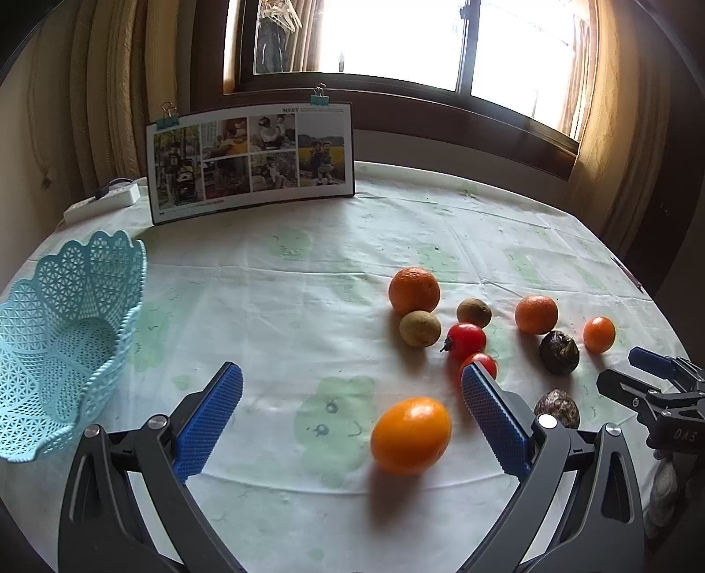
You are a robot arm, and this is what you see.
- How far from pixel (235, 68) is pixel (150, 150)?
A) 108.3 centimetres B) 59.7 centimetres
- B
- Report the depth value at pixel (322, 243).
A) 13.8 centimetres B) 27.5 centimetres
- B
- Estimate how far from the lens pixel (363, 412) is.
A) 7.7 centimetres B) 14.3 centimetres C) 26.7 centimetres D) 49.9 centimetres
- B
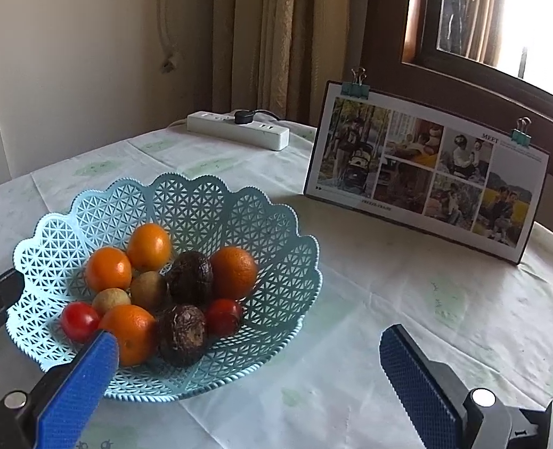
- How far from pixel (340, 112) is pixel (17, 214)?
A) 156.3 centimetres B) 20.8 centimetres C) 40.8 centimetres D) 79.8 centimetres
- C
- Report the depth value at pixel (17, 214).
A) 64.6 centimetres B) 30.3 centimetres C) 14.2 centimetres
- B
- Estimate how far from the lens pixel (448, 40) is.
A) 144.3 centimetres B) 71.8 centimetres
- B
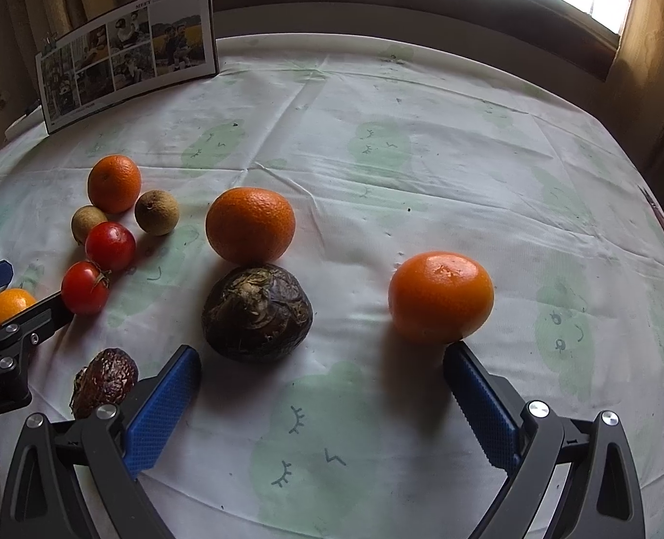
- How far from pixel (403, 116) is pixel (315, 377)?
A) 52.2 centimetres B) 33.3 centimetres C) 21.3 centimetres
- C
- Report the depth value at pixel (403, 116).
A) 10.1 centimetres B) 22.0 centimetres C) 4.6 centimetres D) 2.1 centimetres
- B
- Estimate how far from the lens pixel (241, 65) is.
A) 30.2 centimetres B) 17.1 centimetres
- A
